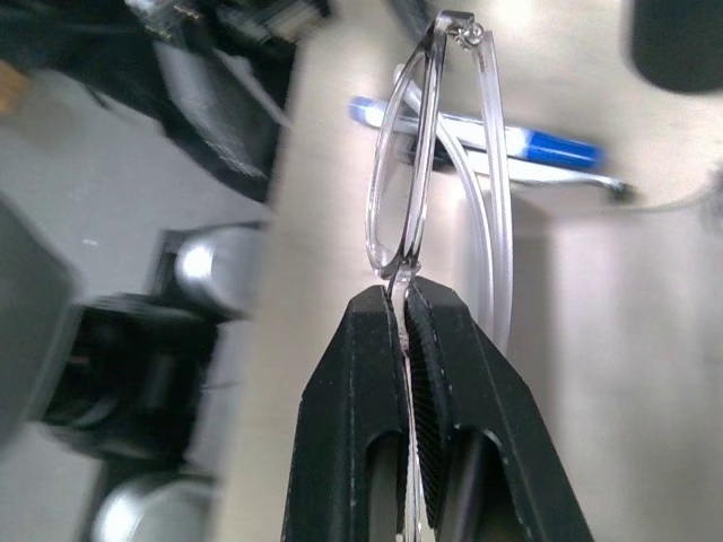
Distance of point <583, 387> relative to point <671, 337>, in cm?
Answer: About 3.5cm apart.
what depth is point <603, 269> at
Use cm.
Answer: Point <603, 269> sits about 17.4cm away.
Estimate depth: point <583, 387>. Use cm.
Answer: About 16.3cm.
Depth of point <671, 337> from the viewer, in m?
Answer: 0.158m, roughly.
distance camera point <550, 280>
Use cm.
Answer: Approximately 18.0cm.
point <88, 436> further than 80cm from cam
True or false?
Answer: false
